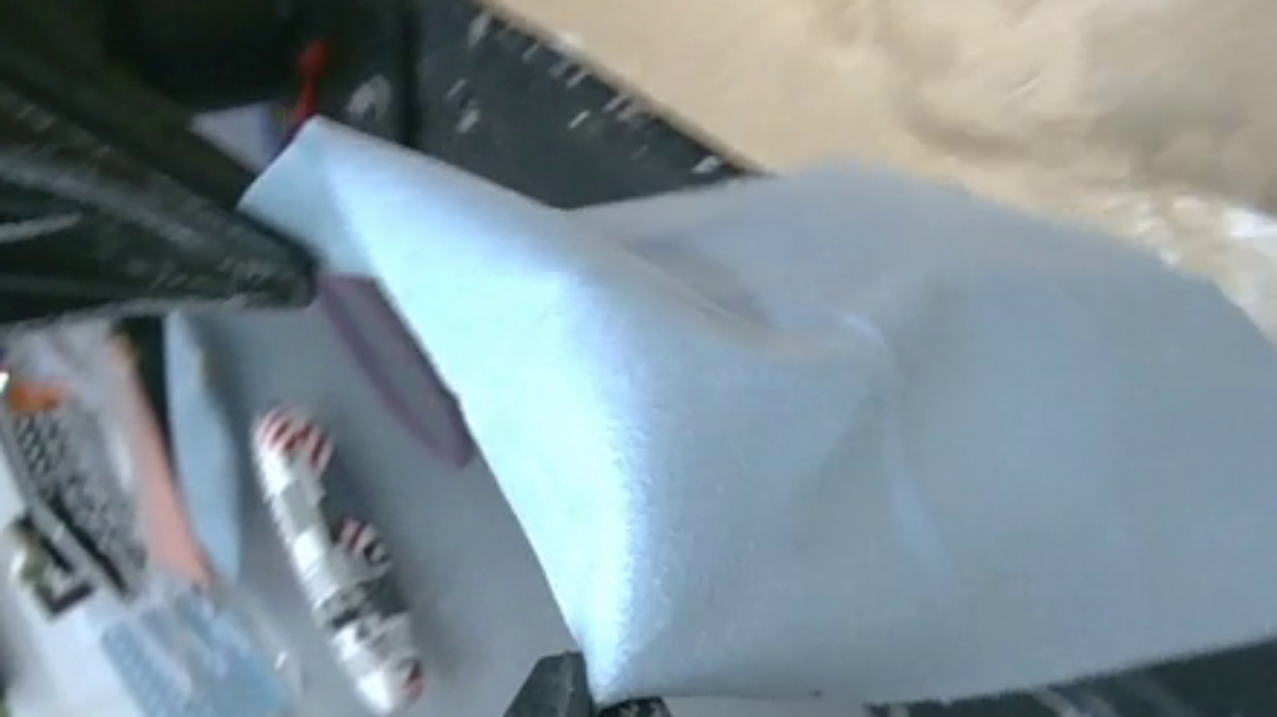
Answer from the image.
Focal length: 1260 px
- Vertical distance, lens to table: 19.8 centimetres
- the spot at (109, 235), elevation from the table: 15.6 centimetres
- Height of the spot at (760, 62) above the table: 0.0 centimetres
